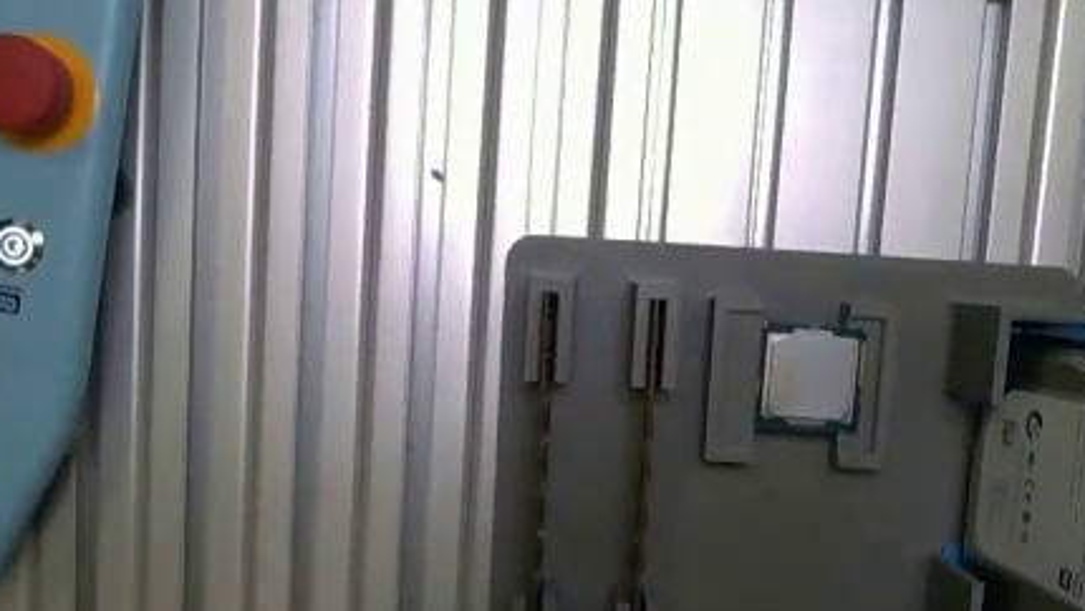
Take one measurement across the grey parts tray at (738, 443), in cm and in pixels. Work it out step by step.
Real size ~ 17.0 cm
Opposite edges: (497, 477), (964, 502)
Size in pixels = sqrt((964 - 497)**2 + (502 - 477)**2) = 468 px
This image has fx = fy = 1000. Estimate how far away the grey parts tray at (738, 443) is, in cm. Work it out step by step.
Depth = focal length * real size / size in pixels = 1000 * 17.0 / 468 = 36.3 cm
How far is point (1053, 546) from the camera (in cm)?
30.2
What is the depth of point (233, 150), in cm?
35.1
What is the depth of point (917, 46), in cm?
35.4
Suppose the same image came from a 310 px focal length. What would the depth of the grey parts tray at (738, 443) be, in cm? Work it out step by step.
Depth = focal length * real size / size in pixels = 310 * 17.0 / 468 = 11.3 cm
